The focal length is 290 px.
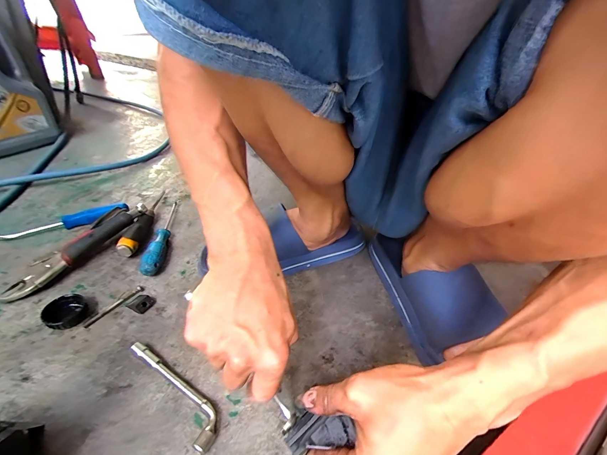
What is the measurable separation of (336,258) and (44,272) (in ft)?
1.383

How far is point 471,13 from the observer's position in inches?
6.01

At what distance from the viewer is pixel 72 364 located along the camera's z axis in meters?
0.322

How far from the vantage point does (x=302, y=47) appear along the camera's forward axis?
0.153 m

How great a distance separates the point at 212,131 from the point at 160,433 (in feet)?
0.974

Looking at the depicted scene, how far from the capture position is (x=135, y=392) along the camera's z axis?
30.6 cm

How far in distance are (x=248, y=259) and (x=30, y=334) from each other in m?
0.315

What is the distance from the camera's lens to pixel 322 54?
15.8 centimetres

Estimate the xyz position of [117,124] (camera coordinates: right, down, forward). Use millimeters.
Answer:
(-612, -338, 939)

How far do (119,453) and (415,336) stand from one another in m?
0.334

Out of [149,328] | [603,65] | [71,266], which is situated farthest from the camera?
[71,266]

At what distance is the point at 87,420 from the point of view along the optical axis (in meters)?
0.283

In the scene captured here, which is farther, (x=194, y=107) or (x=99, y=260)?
(x=99, y=260)

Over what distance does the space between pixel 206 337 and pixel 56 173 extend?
650 mm

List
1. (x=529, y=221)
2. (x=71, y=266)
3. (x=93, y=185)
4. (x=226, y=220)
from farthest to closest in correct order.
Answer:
(x=93, y=185) > (x=71, y=266) > (x=226, y=220) > (x=529, y=221)

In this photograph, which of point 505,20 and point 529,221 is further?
point 529,221

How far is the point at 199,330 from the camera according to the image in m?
0.230

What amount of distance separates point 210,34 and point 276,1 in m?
0.037

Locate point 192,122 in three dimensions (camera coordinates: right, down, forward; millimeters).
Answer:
(-106, -101, 273)

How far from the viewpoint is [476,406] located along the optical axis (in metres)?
0.198

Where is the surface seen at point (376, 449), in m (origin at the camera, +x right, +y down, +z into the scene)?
(0.050, 0.151, 0.193)

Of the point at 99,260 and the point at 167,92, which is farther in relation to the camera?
the point at 99,260

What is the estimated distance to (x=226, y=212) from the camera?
25.5 centimetres
